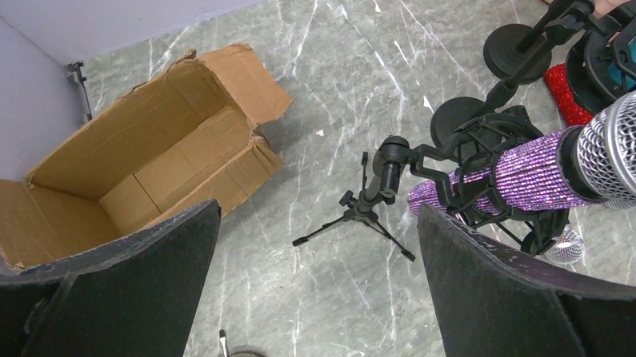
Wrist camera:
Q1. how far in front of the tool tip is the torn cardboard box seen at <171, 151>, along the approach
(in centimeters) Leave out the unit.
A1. 27.2

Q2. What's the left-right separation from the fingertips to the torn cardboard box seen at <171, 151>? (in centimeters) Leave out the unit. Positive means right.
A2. -24.2

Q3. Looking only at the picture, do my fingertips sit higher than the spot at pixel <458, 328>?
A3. Yes

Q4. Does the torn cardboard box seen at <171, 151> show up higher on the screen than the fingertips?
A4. Yes

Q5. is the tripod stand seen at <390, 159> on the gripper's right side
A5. Yes

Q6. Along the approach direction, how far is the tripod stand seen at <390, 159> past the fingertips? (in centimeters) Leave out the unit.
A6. 5.3

